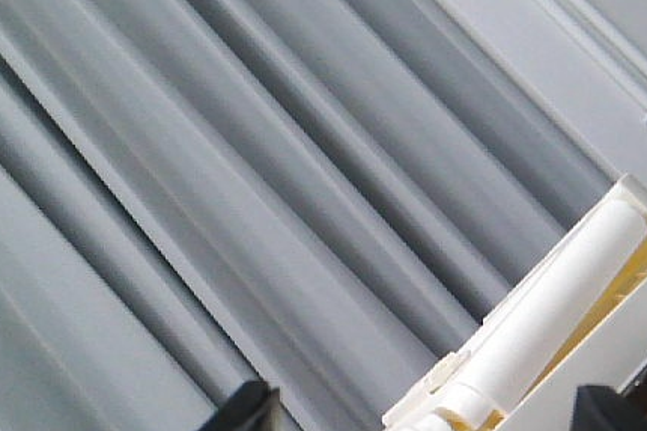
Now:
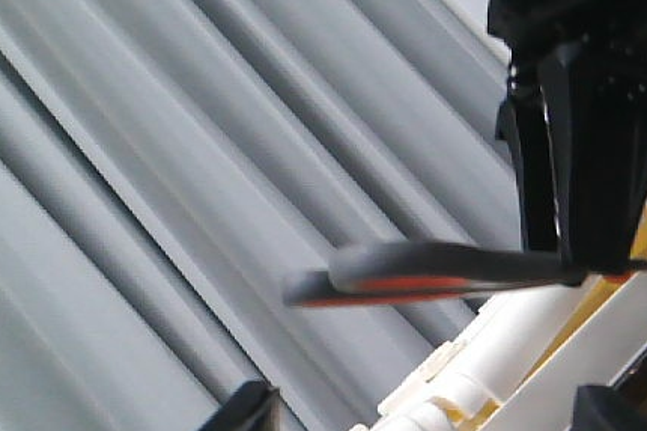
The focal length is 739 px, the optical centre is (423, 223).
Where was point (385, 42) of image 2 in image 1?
[389, 53]
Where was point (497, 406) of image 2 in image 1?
[502, 417]
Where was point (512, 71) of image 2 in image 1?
moved
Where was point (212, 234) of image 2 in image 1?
[216, 244]
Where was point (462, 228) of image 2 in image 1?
[465, 238]
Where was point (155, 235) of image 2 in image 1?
[159, 245]
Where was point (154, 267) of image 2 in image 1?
[158, 277]
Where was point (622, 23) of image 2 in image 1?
moved
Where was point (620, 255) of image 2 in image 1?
moved
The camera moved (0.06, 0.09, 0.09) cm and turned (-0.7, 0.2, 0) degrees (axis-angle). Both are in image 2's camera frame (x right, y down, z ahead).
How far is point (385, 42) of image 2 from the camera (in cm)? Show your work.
In image 1: (389, 53)
Lens distortion: small
Without the rotation = (389, 53) rotated by (0.7, -0.2, 0) degrees = (386, 43)
Parallax in x = 386 − 385 = 1 px, too small to triangulate
Depth by eye ≈ 103.0 cm
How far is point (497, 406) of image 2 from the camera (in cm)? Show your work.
In image 1: (502, 417)
Lens distortion: small
Without the rotation = (502, 417) rotated by (0.7, -0.2, 0) degrees = (499, 407)
Parallax in x = 499 − 497 = 2 px, too small to triangulate
Depth by eye ≈ 31.5 cm
